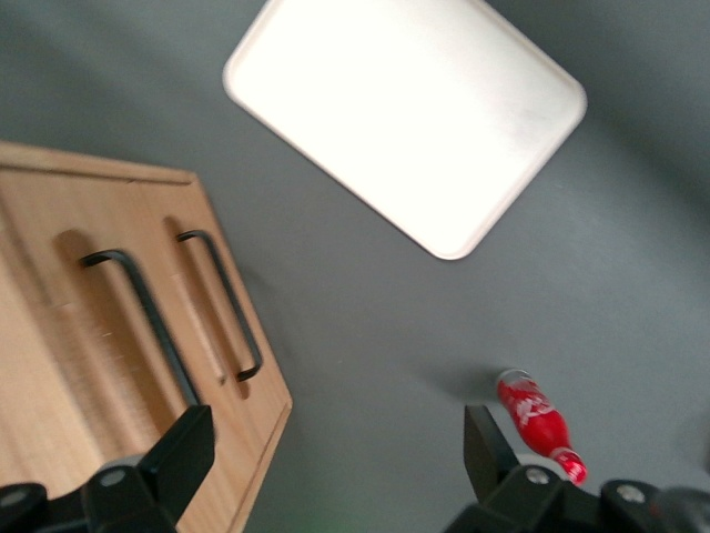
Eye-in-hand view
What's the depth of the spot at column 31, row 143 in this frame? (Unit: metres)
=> Depth: 0.559 metres.
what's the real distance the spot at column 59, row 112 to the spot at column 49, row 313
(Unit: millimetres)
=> Around 429 millimetres.
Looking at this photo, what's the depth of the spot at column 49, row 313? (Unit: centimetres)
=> It's about 25.3 centimetres away.
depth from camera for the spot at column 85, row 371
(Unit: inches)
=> The spot at column 85, row 371 sits about 10.4 inches away.
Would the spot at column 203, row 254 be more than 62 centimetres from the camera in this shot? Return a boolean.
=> False
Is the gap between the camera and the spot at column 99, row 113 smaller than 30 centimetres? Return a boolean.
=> False
